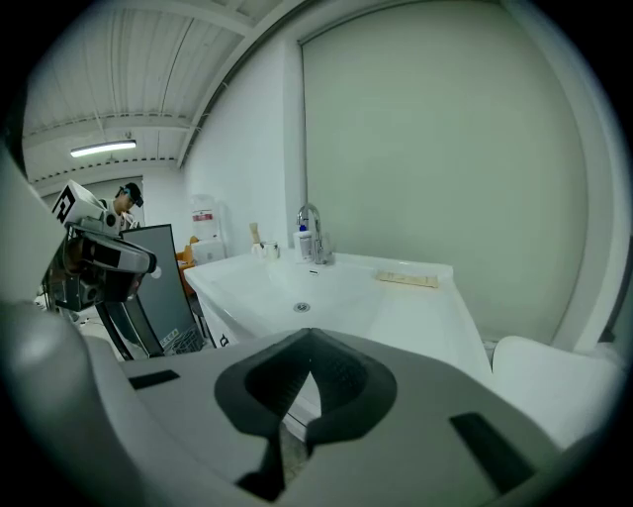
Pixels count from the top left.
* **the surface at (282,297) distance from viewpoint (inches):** 25.6
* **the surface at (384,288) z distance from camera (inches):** 17.6
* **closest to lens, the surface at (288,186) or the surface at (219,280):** surface at (219,280)
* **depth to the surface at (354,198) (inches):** 28.0
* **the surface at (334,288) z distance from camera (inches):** 22.6
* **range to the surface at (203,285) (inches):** 16.3
